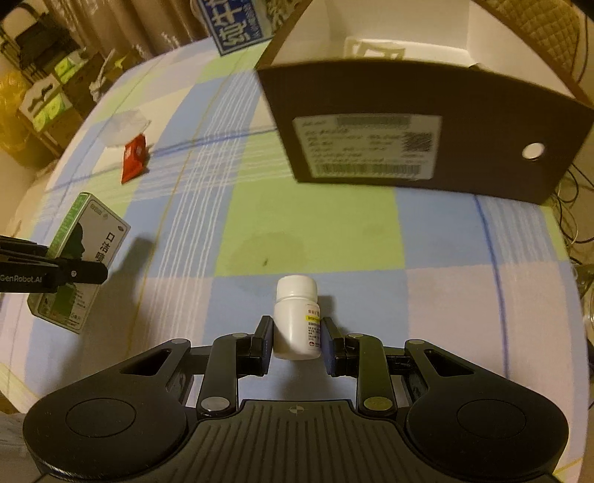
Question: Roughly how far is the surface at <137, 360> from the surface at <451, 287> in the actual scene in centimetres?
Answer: 19.2 centimeters

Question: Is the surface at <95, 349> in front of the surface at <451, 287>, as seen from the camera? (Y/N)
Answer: N

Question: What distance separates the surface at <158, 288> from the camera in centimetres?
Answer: 22.7 centimeters

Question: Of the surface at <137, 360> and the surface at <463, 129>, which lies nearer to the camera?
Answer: The surface at <137, 360>

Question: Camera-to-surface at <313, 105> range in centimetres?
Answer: 16.3 centimeters

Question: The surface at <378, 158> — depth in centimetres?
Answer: 19.6 centimeters

